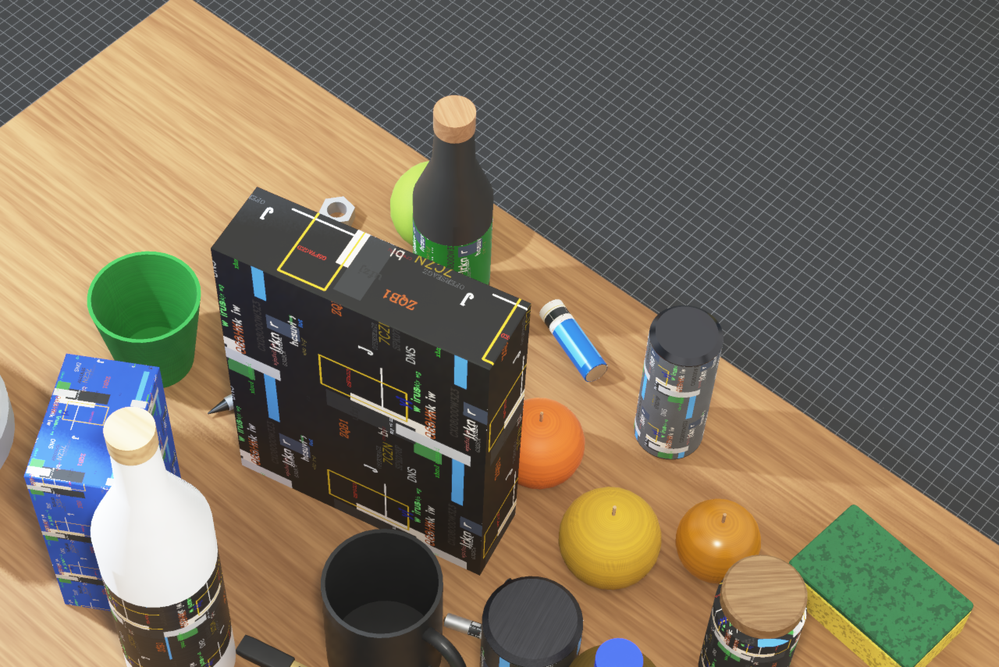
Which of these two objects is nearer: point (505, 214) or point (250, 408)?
point (250, 408)

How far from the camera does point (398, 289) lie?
1252 mm

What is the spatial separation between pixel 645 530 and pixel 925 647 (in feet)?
0.687

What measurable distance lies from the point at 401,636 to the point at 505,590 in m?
0.075

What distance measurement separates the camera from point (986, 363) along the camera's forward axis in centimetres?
239.2

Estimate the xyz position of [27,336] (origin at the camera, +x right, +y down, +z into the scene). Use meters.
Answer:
(-0.369, 0.002, 1.547)

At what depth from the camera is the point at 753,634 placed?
1.291 m

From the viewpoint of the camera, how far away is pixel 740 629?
50.96 inches

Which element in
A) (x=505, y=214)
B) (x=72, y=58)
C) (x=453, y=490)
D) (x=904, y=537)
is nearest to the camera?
(x=453, y=490)

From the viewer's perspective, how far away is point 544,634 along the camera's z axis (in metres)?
1.279

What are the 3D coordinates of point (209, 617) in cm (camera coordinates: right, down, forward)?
(-19.0, 18.6, 129.6)

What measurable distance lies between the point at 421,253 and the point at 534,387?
0.140 metres

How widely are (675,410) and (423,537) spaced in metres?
0.205

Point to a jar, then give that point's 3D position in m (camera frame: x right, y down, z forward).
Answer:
(755, 615), at (0.167, 0.184, 1.289)

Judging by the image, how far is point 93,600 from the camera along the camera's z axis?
1.402m

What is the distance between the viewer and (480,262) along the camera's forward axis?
1.498 meters

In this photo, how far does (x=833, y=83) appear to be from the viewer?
2647 millimetres

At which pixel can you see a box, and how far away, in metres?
(373, 376), 1.293 metres
